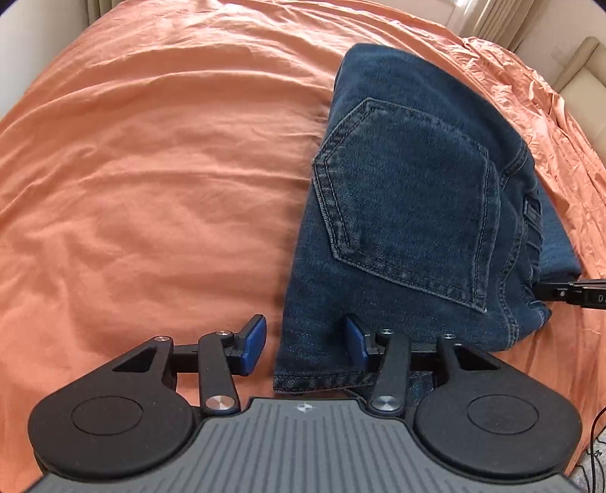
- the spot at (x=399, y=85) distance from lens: 160 mm.
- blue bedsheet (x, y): Not in the image.
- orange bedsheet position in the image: (x=151, y=170)
